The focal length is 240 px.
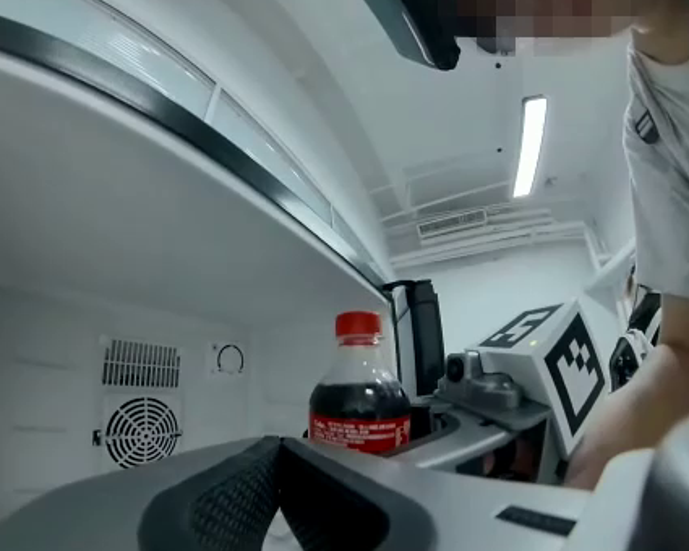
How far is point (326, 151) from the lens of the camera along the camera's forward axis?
1991 millimetres

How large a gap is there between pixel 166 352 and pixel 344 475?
0.247m

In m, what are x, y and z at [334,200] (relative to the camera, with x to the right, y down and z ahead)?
(-0.061, -0.563, 1.856)

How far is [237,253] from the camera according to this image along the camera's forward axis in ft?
0.463

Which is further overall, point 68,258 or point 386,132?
point 386,132

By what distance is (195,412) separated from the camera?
0.220 metres

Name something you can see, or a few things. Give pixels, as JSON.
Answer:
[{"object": "open white fridge", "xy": [4, 235]}]

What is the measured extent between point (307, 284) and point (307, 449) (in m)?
0.136

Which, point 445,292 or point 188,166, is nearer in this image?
point 188,166

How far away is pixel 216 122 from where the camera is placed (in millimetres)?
871

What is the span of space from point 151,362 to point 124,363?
3.1 cm

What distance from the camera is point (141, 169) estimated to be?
71 mm

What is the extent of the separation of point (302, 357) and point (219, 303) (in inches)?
5.30

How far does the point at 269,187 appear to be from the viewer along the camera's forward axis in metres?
0.119

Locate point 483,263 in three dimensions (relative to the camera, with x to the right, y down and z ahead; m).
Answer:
(1.916, -0.214, 3.363)

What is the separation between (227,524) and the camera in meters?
0.047

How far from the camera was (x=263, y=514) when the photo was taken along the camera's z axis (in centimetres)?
6.6

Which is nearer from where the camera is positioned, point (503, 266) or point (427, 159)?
point (427, 159)
